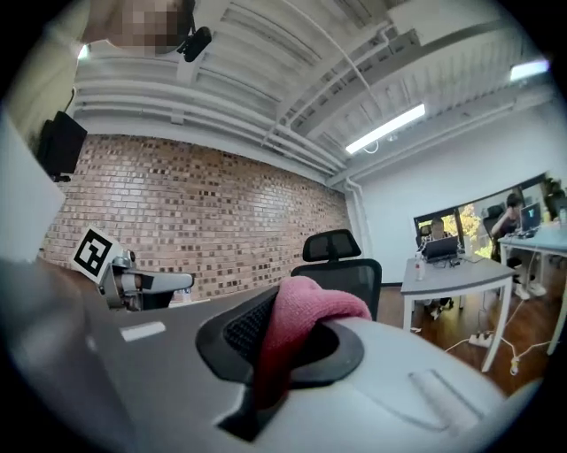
Question: Can you tell how far the spot at pixel (345, 214) is from the camera in m? Leave out the unit.
Answer: 2.96

Question: Let me check the distance from the spot at pixel (345, 214) to the spot at pixel (310, 232). (in m) Leave out the unit.
Answer: 1.44

Question: How far does the spot at pixel (198, 290) lie from the point of view of this shot in m? Leave out the unit.
Answer: 0.96

Question: Camera distance of the spot at pixel (310, 232) in m? Leave out the unit.
Answer: 2.02

Question: Please report the distance between the lens and the spot at pixel (228, 234). (in m) Leave out the unit.
Answer: 1.26

Question: Find out if the spot at pixel (361, 144) is farther than 1 meter from the camera
Reply YES or NO.
Answer: YES

